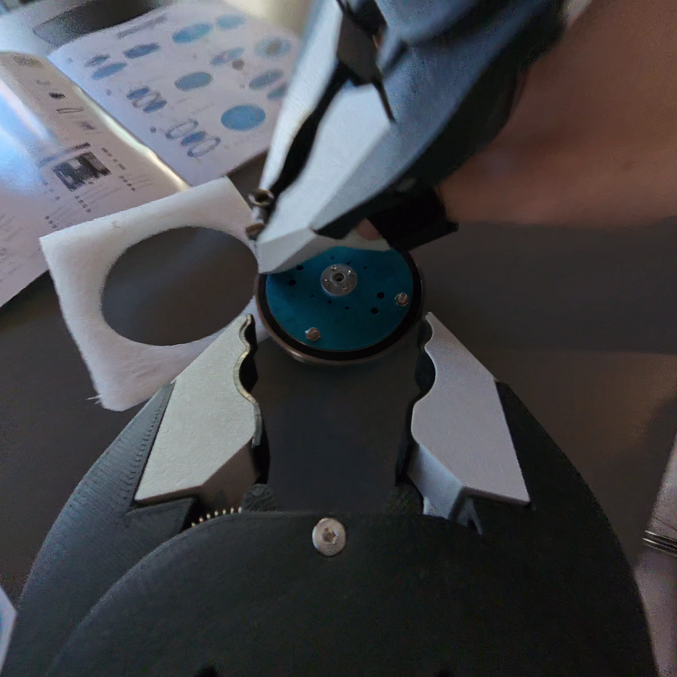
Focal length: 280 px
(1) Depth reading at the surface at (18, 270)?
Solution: 18.6 cm
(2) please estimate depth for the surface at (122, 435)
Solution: 7.3 cm
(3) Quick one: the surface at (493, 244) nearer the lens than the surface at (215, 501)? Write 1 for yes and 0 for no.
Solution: 0
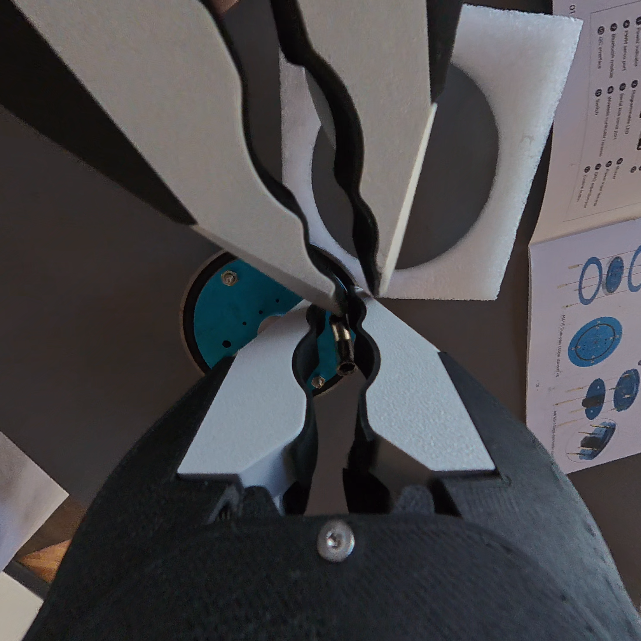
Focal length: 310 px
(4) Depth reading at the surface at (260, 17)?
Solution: 13.3 cm
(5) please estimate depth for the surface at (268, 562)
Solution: 4.8 cm
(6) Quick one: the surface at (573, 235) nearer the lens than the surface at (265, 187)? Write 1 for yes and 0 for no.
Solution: 0
